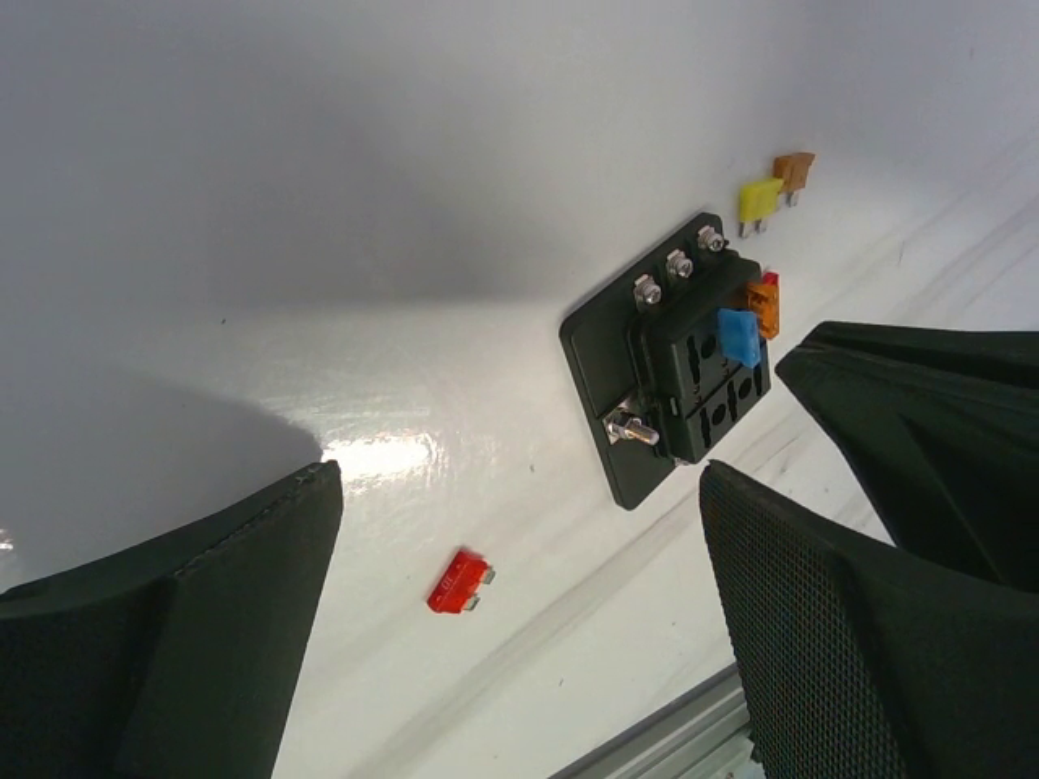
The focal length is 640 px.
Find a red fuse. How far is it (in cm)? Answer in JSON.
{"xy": [452, 596], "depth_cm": 19.1}
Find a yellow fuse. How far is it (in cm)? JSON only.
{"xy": [758, 195], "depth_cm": 21.3}
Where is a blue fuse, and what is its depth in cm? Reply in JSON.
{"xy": [737, 325], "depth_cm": 19.1}
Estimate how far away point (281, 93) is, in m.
0.117
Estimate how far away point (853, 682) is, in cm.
8.3
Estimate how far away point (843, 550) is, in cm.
8.8
